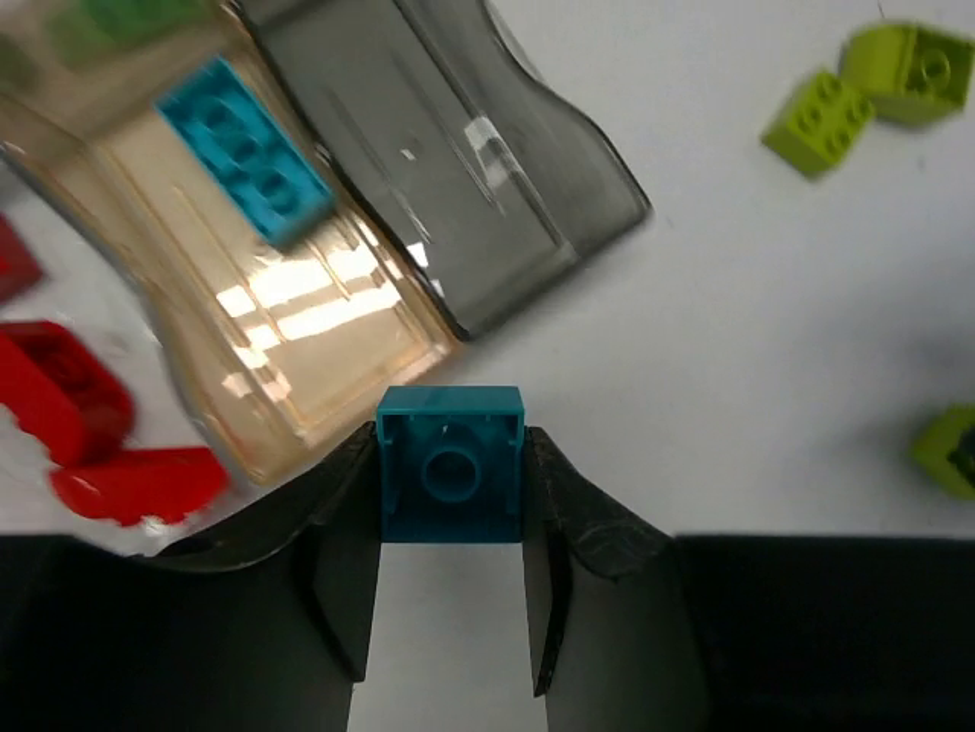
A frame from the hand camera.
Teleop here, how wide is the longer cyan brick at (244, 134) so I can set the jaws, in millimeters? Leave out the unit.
31
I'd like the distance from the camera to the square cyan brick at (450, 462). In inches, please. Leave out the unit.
5.2
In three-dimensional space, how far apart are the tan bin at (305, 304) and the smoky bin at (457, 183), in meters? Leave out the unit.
0.082
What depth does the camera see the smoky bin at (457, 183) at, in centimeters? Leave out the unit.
25.3
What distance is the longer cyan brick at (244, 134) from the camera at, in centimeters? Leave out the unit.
22.3
